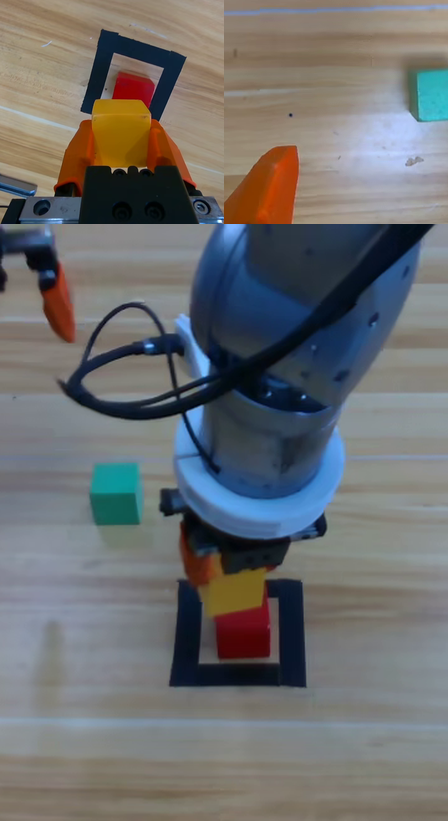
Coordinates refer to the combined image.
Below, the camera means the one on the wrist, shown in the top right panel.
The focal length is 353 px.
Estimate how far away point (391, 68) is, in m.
0.312
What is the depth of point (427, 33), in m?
0.307
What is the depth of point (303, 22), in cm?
29.9
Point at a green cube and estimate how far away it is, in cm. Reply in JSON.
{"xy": [438, 94], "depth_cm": 27.9}
